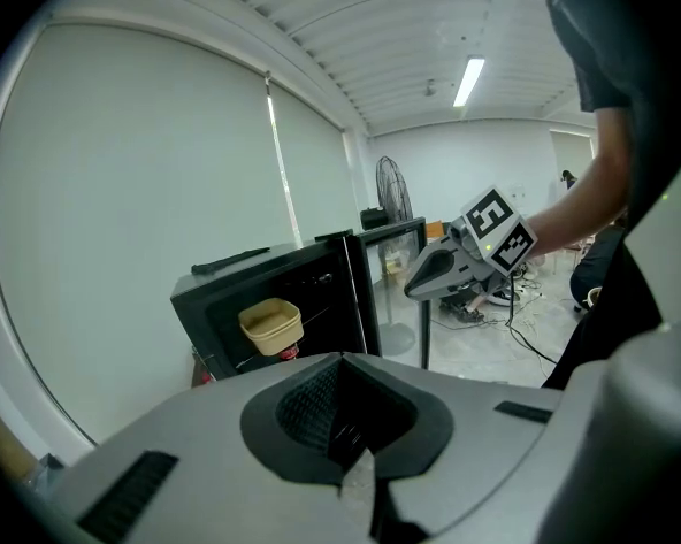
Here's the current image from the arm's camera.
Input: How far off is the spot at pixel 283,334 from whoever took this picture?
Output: Estimated at 324mm.
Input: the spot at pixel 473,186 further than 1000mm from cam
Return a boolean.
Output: True
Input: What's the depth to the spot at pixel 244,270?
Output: About 275mm.
